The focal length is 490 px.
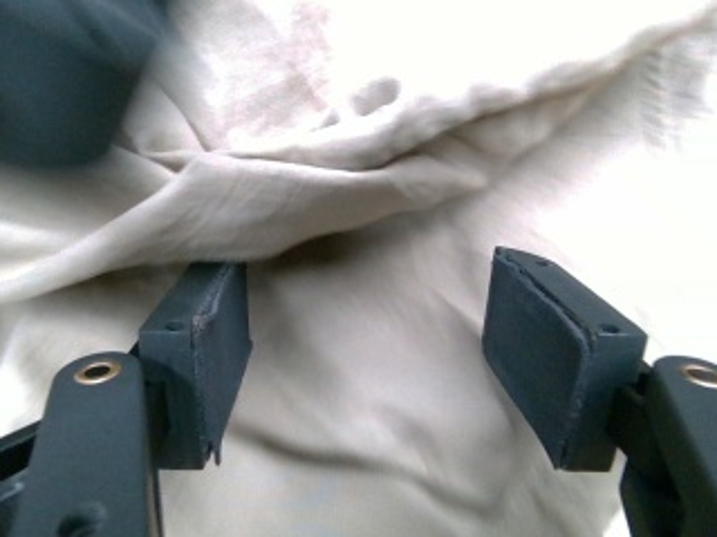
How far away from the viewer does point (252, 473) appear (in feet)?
0.39

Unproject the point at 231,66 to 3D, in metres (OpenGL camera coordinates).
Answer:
(-0.038, 0.060, -0.142)

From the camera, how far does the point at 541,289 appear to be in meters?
0.09

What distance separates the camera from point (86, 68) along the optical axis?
12.1 cm

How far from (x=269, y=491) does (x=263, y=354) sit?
0.117ft

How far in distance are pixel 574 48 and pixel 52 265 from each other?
15.3 centimetres

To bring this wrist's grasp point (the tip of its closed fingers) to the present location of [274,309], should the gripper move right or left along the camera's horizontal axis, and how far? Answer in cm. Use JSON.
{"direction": "left", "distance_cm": 2.3}

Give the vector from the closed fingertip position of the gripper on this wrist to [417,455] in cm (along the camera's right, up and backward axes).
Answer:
(1.3, -3.9, -0.7)

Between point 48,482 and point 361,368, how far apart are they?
7.2cm

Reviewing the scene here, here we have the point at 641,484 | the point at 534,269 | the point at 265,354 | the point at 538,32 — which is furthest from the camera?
the point at 538,32

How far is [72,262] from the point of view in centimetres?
10.3

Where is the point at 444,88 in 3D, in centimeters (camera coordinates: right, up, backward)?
(2.2, 4.7, -12.9)

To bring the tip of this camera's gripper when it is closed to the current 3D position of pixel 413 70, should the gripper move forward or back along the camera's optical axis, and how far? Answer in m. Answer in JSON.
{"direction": "forward", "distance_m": 0.030}

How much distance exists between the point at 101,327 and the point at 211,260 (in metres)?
0.03

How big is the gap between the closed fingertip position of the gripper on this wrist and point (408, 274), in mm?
20

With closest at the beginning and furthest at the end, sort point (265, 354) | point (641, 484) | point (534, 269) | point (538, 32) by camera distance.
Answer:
point (641, 484) → point (534, 269) → point (265, 354) → point (538, 32)

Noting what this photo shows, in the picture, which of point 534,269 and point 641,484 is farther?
point 534,269

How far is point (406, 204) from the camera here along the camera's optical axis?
0.406ft

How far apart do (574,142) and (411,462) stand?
99 millimetres

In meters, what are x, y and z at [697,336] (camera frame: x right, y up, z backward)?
(0.083, -0.017, -0.124)

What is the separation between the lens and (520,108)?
13.8 cm

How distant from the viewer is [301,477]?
122 mm

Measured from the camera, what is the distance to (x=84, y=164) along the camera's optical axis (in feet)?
0.41

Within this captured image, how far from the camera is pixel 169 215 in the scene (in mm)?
97

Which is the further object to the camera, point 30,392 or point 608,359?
point 30,392

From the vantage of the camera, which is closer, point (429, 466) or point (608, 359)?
point (608, 359)

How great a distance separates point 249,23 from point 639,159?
0.13 m
